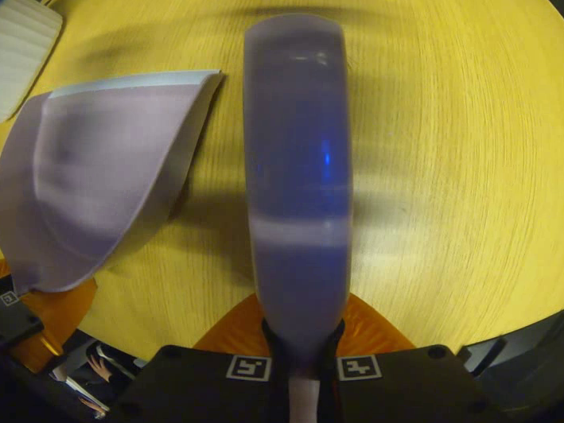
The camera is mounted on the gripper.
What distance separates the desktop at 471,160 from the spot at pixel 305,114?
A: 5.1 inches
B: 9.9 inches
A
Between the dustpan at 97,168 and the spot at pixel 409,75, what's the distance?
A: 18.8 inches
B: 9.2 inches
B
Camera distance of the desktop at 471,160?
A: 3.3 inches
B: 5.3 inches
B
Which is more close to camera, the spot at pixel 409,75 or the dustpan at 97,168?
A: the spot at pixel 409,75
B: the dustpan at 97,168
A
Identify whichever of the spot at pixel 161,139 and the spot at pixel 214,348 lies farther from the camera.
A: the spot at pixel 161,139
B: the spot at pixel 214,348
A
